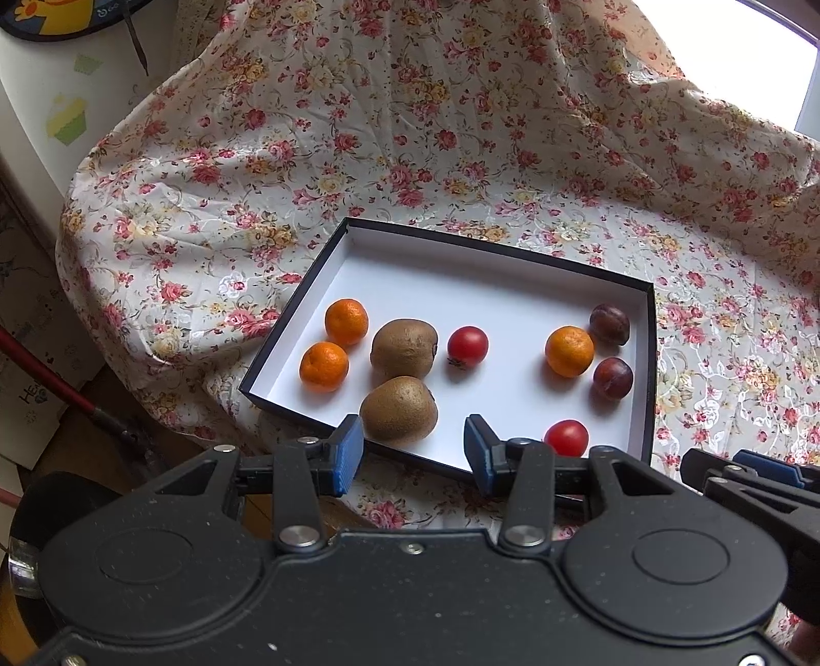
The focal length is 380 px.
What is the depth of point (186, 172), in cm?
31.5
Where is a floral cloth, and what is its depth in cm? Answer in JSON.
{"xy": [548, 126], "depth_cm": 41.3}
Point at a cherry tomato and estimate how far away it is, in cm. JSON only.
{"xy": [468, 345], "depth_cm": 30.2}
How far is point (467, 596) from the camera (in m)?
0.047
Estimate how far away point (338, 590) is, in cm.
4.8
